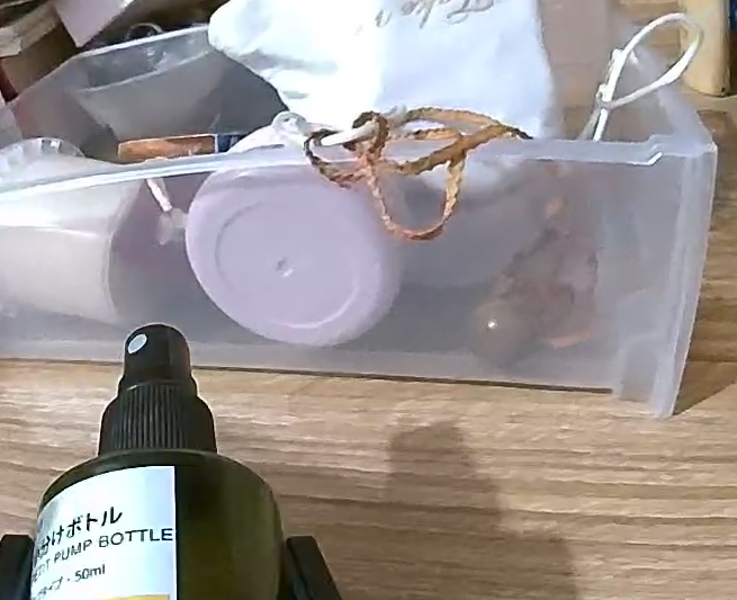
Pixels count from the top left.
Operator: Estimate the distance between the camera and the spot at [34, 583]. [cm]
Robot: 8.5 centimetres
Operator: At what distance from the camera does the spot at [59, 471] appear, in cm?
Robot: 19.0 centimetres
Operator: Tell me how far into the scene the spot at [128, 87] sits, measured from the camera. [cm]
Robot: 32.8 centimetres
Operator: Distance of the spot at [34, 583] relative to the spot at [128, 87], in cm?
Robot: 29.5 centimetres
